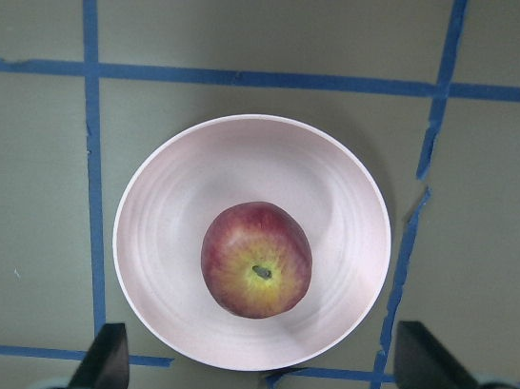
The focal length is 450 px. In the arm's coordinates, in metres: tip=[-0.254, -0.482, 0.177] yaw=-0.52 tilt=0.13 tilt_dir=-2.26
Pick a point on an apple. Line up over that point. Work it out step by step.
Apple: at (256, 261)
Spot straight below the gripper: (254, 224)
Offset right in the image ≈ 0.001 m
Offset up in the image ≈ -0.019 m
Image right, in the arm's axes = (cos(yaw), sin(yaw)) = (cos(-0.52), sin(-0.52)) = (0.868, -0.497)
Image up, in the arm's axes = (-sin(yaw), cos(yaw)) = (0.497, 0.868)
Move = offset right · image right + offset up · image up = 0.001 · (0.868, -0.497) + (-0.019) · (0.497, 0.868) = (-0.009, -0.017) m
New position = tip + move = (-0.254, -0.482) + (-0.009, -0.017) = (-0.263, -0.499) m
Length of the move = √((-0.009)² + (-0.017)²) = 0.019 m
Lined up before moving (within 0.02 m)? 0.019 < 0.02, so yes
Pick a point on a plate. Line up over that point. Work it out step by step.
Plate: at (231, 161)
Spot straight below the gripper: (254, 224)
Offset right in the image ≈ -0.016 m
Offset up in the image ≈ 0.029 m
Image right, in the arm's axes = (cos(yaw), sin(yaw)) = (cos(-0.52), sin(-0.52)) = (0.868, -0.497)
Image up, in the arm's axes = (-sin(yaw), cos(yaw)) = (0.497, 0.868)
Move = offset right · image right + offset up · image up = -0.016 · (0.868, -0.497) + 0.029 · (0.497, 0.868) = (0.001, 0.033) m
New position = tip + move = (-0.254, -0.482) + (0.001, 0.033) = (-0.253, -0.449) m
Length of the move = √(0.001² + 0.033²) = 0.033 m
Lined up before moving (within 0.02 m)? 0.033 ≥ 0.02, so no
